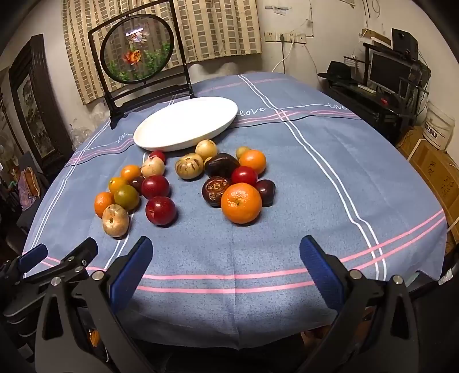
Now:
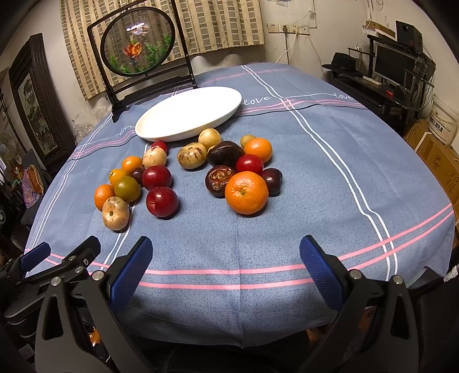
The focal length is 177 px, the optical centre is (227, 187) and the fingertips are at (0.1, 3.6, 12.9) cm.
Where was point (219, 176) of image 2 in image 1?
[215, 187]
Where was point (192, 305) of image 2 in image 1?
[190, 307]
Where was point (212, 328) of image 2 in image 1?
[209, 329]
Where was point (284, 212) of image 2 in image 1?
[277, 220]
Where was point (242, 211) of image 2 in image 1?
[237, 220]
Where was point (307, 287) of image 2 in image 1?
[298, 290]
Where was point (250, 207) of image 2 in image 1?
[244, 216]
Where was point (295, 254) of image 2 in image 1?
[287, 260]
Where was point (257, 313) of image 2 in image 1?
[251, 315]
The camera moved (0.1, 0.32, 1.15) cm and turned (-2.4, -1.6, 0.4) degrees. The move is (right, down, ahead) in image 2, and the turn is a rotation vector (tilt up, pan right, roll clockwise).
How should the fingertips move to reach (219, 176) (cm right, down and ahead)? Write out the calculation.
In image 1: (215, 187)
Lens distortion: small
With the camera's turn undone = (215, 187) rotated by (2.4, 1.6, -0.4) degrees = (220, 180)
Disparity in y = 180 − 176 = 4 px, too small to triangulate
Depth ≈ 21.5 cm
Right of the camera = (x − centre x) × depth ÷ focal length = (219 − 227) × 21.5 ÷ 177 = -1.0 cm
Down from the camera = (y − centre y) × depth ÷ focal length = (176 − 187) × 21.5 ÷ 177 = -1.3 cm
From the fingertips = (right, down, depth) − fingertips = (-1.0, -1.3, 21.5) − (0.1, 3.6, 12.9) = (-1.1, -4.9, 8.6) cm
Would closing now pinch that exact spot? no
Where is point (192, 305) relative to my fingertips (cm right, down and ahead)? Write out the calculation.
In image 1: (190, 307)
Lens distortion: too large to triangulate
Depth ≈ 12.3 cm
Right of the camera ≈ -2.9 cm
Down from the camera ≈ 10.0 cm
From the fingertips = (right, down, depth) − fingertips = (-2.9, 10.0, 12.3) − (0.1, 3.6, 12.9) = (-3.0, 6.4, -0.6) cm
Would closing now pinch that exact spot? no
